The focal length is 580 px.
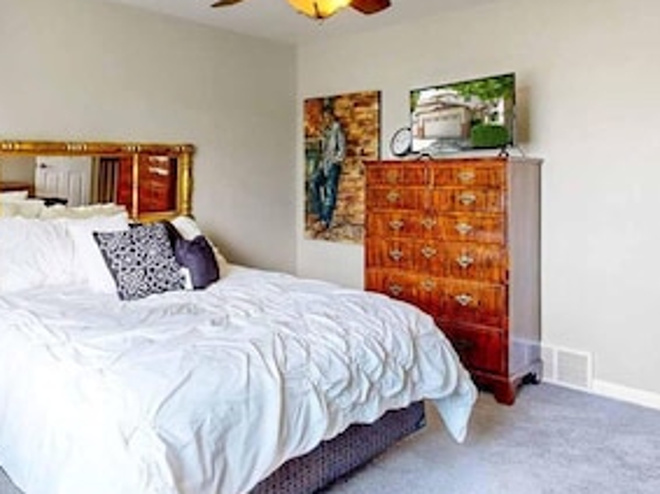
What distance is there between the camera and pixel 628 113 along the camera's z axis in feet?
11.4

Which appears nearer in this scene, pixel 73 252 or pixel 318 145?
pixel 73 252

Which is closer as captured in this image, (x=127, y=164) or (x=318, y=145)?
(x=127, y=164)

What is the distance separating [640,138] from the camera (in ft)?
11.3

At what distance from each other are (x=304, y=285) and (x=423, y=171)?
1.17m

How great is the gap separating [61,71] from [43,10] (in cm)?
34

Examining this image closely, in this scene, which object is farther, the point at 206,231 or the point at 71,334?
the point at 206,231

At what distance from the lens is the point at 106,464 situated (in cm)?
139

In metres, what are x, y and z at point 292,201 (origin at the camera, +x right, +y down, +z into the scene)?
(-0.35, -0.38, 4.87)

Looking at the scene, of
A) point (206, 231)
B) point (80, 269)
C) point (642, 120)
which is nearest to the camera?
point (80, 269)

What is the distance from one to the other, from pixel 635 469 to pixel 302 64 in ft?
11.9

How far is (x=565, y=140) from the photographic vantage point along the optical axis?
145 inches

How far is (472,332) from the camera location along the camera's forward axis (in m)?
3.50

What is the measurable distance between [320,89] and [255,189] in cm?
99

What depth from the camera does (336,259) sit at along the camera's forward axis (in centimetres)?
474

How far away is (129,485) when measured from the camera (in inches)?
53.7

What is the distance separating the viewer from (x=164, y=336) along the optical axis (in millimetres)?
1958

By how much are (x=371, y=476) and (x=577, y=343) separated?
1829mm

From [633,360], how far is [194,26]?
3454 mm

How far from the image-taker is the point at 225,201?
169 inches

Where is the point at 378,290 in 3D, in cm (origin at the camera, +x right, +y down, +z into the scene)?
(28, 28, 388)

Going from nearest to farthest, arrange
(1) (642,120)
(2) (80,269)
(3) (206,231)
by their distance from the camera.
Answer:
(2) (80,269), (1) (642,120), (3) (206,231)

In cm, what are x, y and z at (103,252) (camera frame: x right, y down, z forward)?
(-117, 3, 284)
